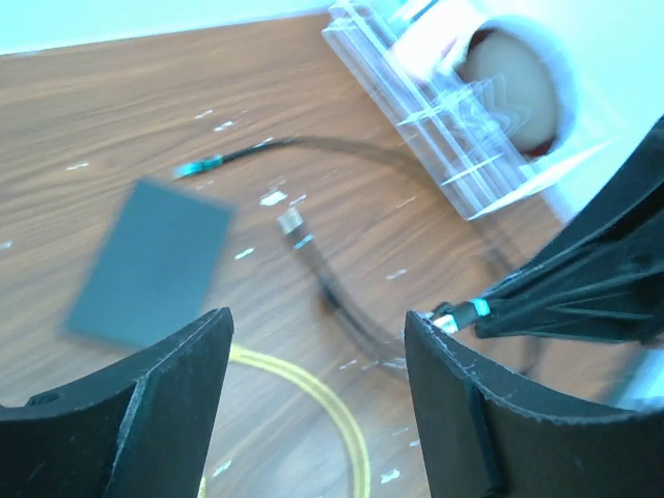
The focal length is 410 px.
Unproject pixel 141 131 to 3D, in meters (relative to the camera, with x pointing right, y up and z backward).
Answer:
(-0.221, 0.135, -0.449)

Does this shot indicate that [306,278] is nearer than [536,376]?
Yes

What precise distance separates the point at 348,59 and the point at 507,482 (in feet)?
2.197

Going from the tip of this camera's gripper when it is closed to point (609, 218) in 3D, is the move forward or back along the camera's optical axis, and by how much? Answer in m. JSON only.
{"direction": "forward", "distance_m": 0.034}

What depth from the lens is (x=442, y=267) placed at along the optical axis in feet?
1.777

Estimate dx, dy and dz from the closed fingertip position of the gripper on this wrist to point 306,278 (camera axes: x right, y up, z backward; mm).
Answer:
(-28, -5, -307)

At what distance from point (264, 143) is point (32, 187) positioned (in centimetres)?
24.7

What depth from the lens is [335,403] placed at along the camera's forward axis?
0.410 metres

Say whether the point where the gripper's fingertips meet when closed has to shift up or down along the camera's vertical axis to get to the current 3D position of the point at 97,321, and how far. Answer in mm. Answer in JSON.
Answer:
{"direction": "down", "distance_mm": 33}

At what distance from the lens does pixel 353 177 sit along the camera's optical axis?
0.545 m

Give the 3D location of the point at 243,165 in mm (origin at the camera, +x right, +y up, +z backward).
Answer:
(-114, 104, -484)

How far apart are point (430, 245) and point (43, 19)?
0.509 metres

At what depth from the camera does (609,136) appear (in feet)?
2.102

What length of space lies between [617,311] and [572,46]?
60.3 centimetres

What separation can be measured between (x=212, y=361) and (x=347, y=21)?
64.6 cm

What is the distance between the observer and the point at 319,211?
500 mm

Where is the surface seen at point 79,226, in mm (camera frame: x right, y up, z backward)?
(-248, 24, -382)

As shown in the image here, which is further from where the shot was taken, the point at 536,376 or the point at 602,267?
the point at 536,376

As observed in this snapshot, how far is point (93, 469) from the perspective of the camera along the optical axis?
63mm

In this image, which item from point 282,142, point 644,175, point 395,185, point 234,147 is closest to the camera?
point 644,175

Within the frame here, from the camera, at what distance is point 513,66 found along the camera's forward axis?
1.725 ft

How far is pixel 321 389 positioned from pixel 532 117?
17.45 inches

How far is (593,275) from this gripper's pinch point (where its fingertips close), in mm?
133

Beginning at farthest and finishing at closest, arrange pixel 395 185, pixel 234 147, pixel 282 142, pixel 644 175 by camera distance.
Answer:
pixel 395 185, pixel 282 142, pixel 234 147, pixel 644 175

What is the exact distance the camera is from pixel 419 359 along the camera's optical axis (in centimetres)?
11.8

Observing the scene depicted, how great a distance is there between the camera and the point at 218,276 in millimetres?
416
